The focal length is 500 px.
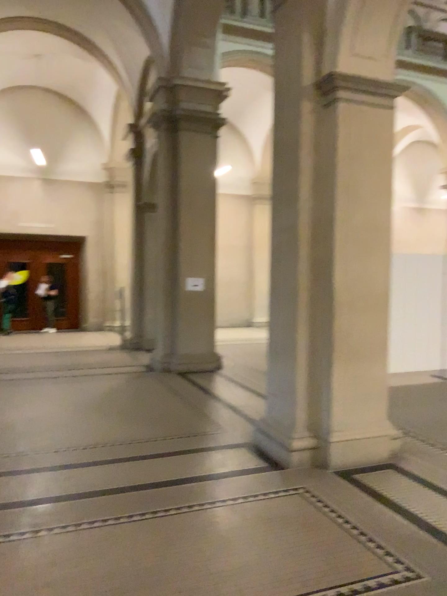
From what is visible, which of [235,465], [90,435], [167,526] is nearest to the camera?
[167,526]

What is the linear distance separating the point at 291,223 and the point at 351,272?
64 cm

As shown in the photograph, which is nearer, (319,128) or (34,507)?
(34,507)

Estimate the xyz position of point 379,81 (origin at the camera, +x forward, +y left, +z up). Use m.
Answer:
(4.10, -1.27, 1.76)

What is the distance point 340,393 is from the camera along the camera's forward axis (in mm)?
4121

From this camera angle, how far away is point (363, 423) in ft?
13.9

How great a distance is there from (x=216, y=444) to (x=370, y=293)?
192cm

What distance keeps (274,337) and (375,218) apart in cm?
131

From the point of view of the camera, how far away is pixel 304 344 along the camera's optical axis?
13.6 ft

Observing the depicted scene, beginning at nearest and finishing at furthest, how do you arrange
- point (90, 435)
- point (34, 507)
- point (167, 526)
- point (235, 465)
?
point (167, 526)
point (34, 507)
point (235, 465)
point (90, 435)

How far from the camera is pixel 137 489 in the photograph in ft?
11.8

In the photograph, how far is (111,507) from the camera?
10.8 ft

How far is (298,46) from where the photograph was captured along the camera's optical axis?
13.4ft

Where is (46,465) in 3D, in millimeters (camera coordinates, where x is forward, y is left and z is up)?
(4020, 1434, -1365)

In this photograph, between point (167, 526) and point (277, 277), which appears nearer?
point (167, 526)

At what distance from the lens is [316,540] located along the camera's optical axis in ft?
9.58

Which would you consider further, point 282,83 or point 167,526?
point 282,83

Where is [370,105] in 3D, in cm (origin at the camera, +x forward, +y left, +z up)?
(410, -120, 157)

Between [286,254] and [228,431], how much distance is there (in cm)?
189

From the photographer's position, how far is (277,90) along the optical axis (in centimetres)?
423

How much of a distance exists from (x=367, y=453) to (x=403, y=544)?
1321 mm

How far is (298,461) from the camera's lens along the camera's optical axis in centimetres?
406

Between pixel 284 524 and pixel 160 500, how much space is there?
86 cm
